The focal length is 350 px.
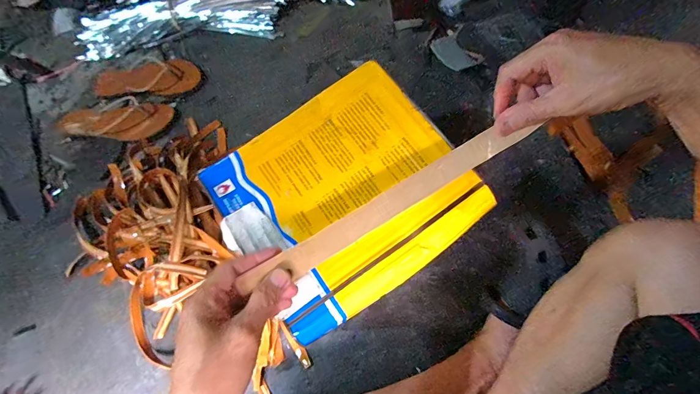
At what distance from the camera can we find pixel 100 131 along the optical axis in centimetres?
72.4

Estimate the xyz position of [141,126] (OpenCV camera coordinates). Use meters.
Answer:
(-0.436, -0.148, 0.722)

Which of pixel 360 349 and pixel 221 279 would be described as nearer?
pixel 221 279

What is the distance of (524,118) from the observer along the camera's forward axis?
318 millimetres

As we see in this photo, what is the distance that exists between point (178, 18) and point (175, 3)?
0.03 meters

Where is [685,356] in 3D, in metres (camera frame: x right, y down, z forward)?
(0.335, 0.160, 0.346)

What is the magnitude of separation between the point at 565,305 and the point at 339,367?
0.33 m

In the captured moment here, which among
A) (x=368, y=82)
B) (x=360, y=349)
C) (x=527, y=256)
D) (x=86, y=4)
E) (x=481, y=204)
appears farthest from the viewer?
(x=86, y=4)

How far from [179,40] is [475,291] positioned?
0.85 meters

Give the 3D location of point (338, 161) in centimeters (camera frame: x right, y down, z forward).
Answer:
(-1.3, -4.1, 40.3)

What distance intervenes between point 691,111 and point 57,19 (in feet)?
4.00

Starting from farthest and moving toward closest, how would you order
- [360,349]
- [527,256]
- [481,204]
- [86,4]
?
[86,4]
[360,349]
[527,256]
[481,204]

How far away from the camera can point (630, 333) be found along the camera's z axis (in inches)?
14.68

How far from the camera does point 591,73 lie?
0.920 ft

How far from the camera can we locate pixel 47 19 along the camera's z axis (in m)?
0.89

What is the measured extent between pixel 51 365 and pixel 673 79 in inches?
35.16

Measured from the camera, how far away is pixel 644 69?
0.886 ft

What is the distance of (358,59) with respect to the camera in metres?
0.78

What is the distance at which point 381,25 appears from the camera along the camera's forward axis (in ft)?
2.51

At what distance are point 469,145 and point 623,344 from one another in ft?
0.92

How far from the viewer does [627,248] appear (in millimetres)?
385

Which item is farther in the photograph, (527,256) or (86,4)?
(86,4)
